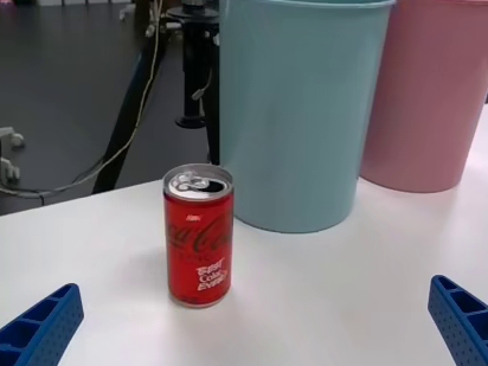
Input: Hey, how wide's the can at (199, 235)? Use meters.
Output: 0.049 m
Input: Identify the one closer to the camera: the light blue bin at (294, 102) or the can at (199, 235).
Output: the can
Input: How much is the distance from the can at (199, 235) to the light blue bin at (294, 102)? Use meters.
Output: 0.140 m
